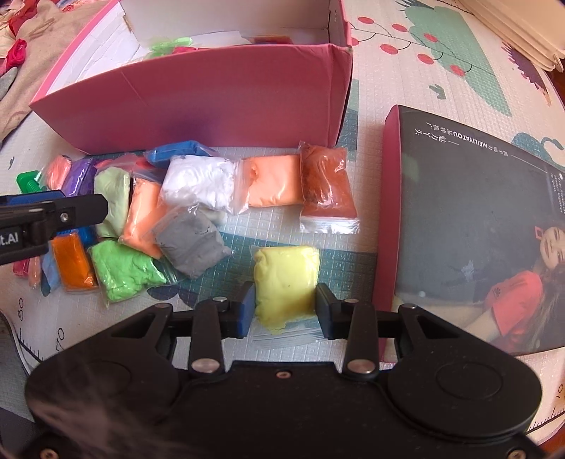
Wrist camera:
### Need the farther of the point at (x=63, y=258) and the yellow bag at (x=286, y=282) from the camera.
point at (x=63, y=258)

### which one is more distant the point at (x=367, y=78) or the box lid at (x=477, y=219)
point at (x=367, y=78)

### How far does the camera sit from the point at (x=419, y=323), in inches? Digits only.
3.1

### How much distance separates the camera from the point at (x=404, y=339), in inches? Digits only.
2.9

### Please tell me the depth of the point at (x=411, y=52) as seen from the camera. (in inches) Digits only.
10.4

